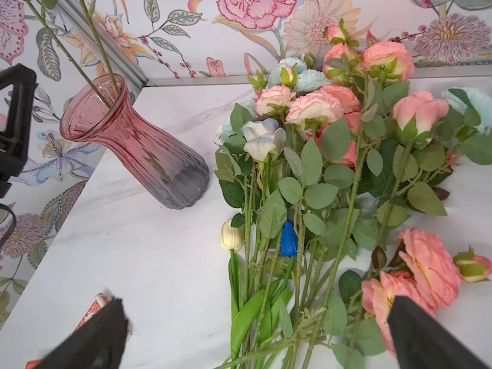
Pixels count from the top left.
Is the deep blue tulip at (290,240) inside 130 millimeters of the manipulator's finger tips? no
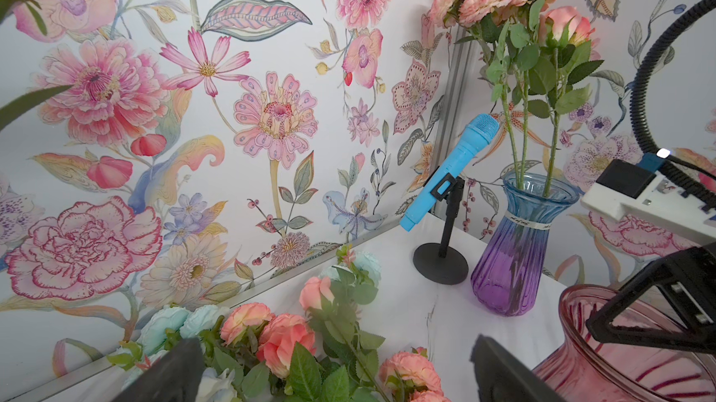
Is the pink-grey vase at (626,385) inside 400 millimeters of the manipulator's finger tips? yes
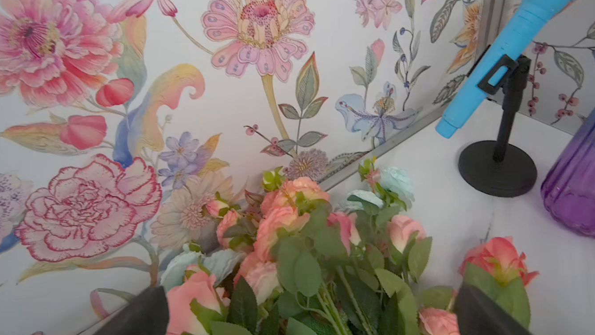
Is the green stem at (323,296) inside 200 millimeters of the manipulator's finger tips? no
